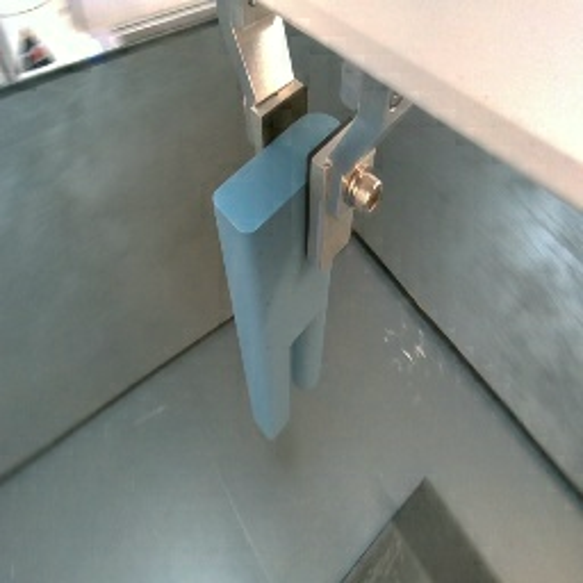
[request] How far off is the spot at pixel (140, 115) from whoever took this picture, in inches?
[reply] The spot at pixel (140, 115) appears at a camera distance of 12.6 in.
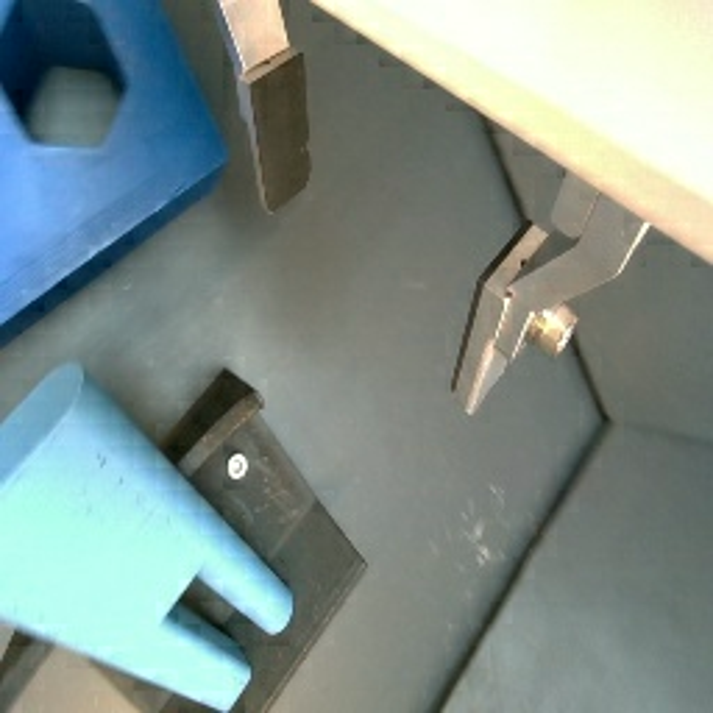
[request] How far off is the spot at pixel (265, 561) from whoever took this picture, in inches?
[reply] The spot at pixel (265, 561) appears at a camera distance of 9.5 in.
